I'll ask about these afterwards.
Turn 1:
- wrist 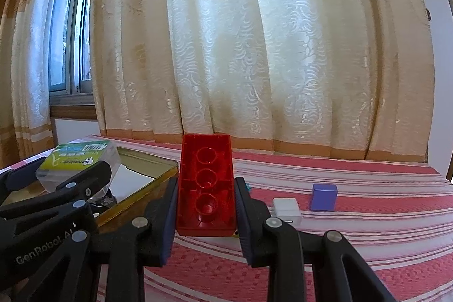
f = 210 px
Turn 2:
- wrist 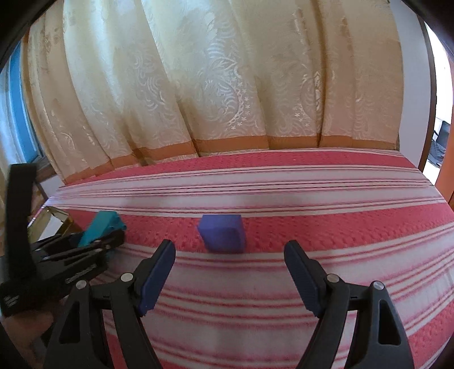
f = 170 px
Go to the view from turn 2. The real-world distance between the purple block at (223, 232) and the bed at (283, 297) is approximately 8.1 centimetres.
